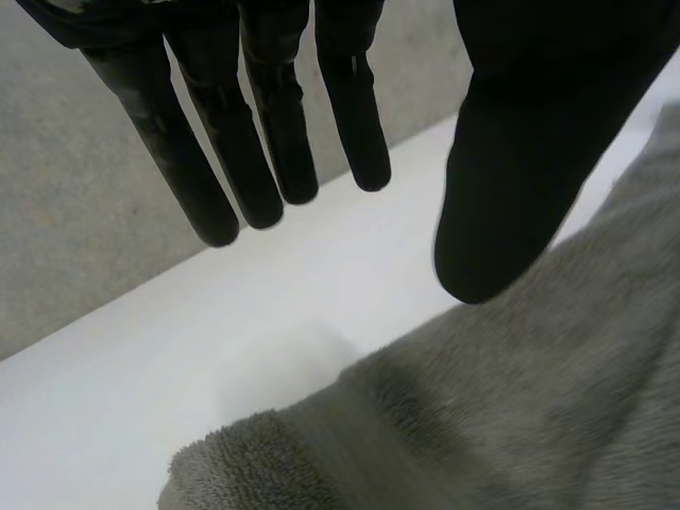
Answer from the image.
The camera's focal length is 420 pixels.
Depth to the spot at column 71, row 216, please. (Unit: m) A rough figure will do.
0.57 meters

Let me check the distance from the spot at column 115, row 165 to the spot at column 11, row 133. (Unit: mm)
119 millimeters

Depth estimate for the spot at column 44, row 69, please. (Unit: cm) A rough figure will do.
52 centimeters

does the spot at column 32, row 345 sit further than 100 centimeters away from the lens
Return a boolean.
False

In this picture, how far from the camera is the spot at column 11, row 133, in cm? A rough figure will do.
52 centimeters

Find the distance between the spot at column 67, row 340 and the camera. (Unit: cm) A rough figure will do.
55 centimeters

